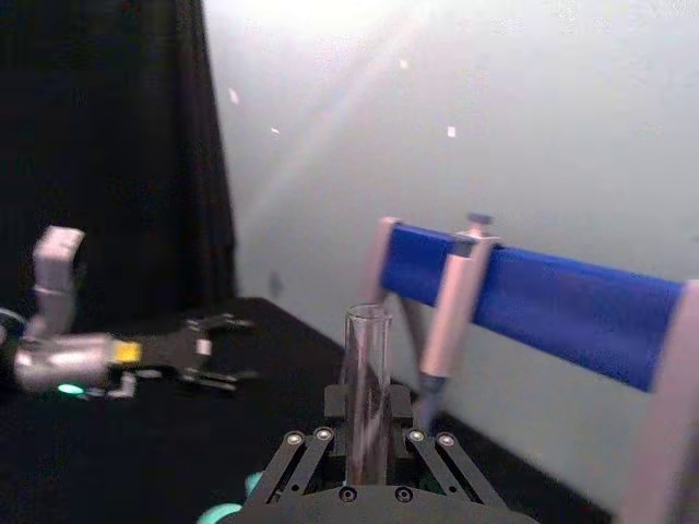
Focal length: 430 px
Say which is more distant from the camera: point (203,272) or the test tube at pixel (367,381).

Point (203,272).

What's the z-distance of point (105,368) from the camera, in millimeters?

428 millimeters.

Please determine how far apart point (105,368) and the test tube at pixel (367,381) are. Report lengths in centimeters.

38.6 centimeters.

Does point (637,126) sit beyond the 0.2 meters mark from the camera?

Yes.

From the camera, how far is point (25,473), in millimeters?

473 millimeters.

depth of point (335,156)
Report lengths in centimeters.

67.9 centimeters.

